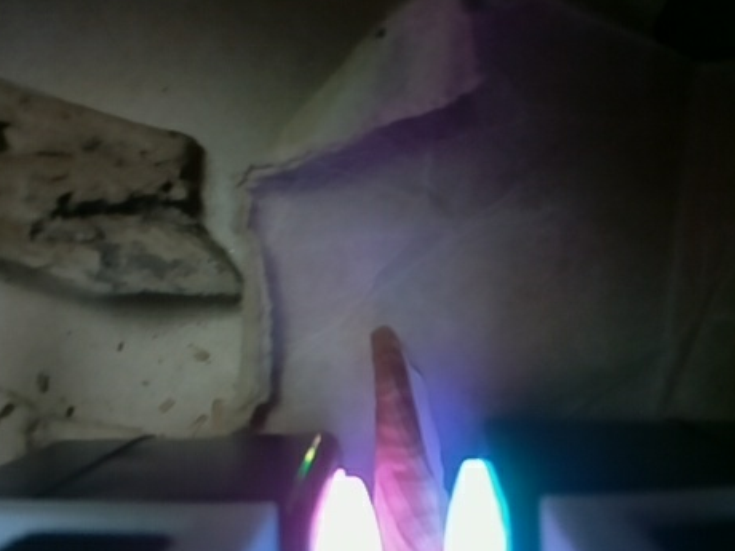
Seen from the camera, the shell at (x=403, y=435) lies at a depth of 6.4 cm.
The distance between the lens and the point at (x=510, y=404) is 6.4 cm.
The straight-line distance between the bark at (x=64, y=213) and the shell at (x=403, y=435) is 4.5 cm.
